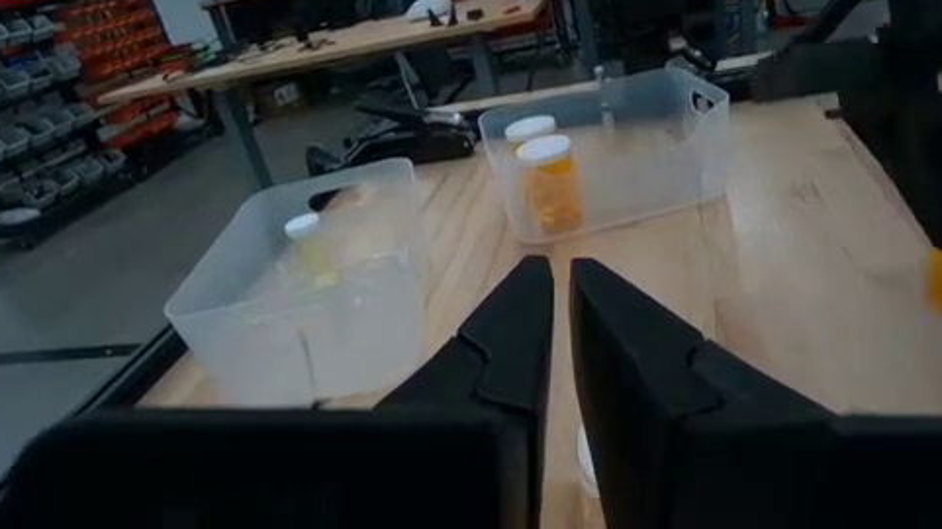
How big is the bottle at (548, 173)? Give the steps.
True size ≈ 8.0 cm
Opposite edges: (542, 137), (560, 233)
Size in the image = √((560 − 542)² + (233 − 137)²) = 98 px
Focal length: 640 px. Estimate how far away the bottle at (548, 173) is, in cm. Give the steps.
Distance from the camera = focal length × true size ÷ size in the image = 640 × 8.0 ÷ 98 = 52.2 cm
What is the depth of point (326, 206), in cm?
62.0
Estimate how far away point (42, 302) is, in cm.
277.5
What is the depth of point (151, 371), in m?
0.464
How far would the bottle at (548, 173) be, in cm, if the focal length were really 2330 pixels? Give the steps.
Distance from the camera = focal length × true size ÷ size in the image = 2330 × 8.0 ÷ 98 = 190.2 cm
